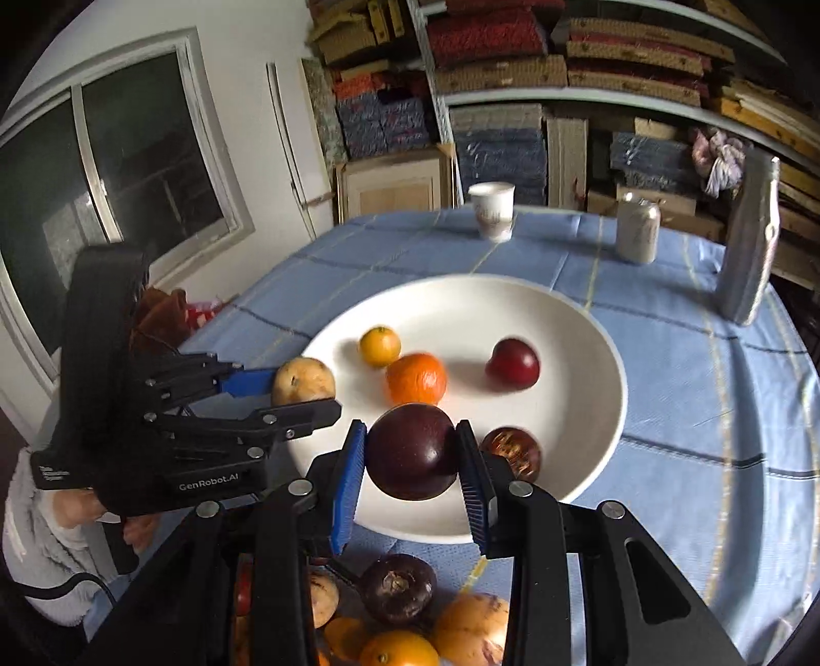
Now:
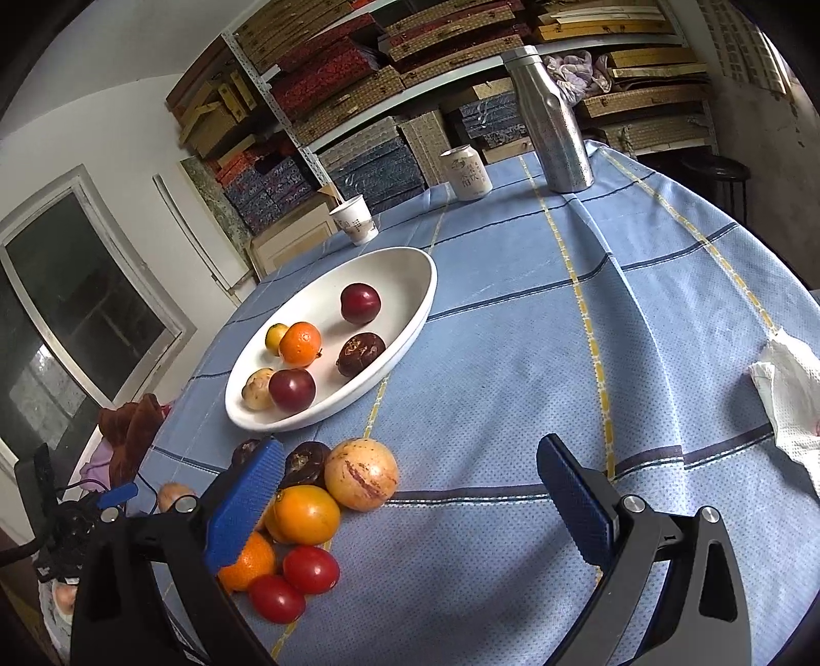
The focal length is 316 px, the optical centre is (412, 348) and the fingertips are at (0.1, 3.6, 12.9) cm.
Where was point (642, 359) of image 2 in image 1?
[742, 587]
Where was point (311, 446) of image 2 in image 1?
[416, 570]
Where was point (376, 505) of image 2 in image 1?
out of view
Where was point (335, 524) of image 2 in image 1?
out of view
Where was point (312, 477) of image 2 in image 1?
[411, 613]
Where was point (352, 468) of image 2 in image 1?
[488, 649]
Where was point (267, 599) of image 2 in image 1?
out of view
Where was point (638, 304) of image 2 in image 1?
[763, 525]
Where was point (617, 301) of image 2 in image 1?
[753, 515]
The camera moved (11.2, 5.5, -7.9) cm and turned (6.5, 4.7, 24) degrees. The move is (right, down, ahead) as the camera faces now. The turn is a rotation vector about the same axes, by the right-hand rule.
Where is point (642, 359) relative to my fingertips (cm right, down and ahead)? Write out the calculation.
Match in image 1: (742, 587)
Lens distortion: too large to triangulate
Depth: about 13.7 cm
Right of the camera: about 12.4 cm
Down from the camera: about 0.6 cm
From the fingertips = (right, down, depth) - fingertips = (12.4, 0.6, 13.7) - (0.1, 3.6, 12.9) = (12.3, -3.0, 0.8) cm
Between the fingers? no
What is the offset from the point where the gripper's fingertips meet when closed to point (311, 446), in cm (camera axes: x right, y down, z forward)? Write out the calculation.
Match in image 1: (416, 570)
Lens distortion: too large to triangulate
Depth: about 20.5 cm
Right of the camera: about -7.0 cm
Down from the camera: about 6.8 cm
From the fingertips = (right, down, depth) - fingertips = (-7.0, 6.8, 20.5) - (0.1, 3.6, 12.9) = (-7.1, 3.2, 7.6) cm
Between the fingers? no
